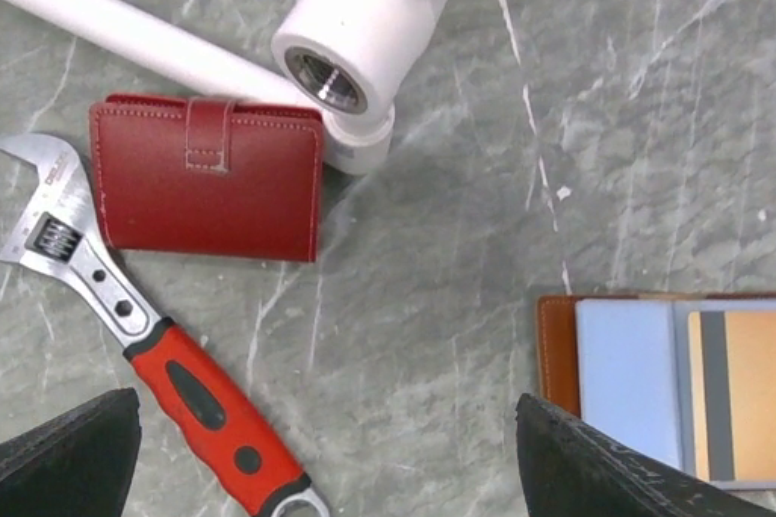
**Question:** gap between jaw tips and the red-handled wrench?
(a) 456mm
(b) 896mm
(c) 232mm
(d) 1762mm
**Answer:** (c)

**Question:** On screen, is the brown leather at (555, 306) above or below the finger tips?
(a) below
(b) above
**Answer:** (b)

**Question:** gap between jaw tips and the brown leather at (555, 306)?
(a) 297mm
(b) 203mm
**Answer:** (b)

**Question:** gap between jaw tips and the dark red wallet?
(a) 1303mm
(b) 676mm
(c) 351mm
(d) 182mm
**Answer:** (d)

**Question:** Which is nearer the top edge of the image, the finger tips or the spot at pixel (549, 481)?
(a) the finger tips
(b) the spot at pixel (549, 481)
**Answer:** (a)

